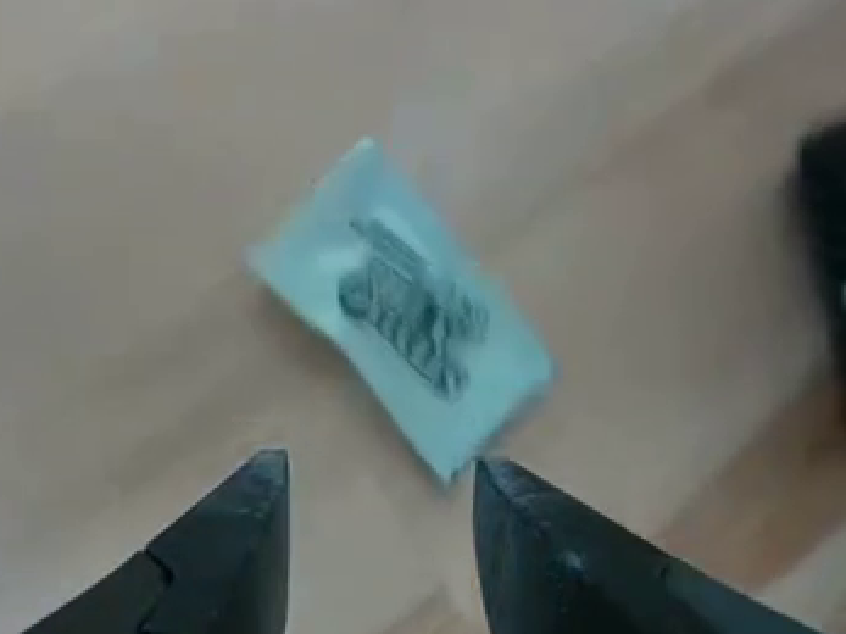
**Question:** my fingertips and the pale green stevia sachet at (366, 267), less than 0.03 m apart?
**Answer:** no

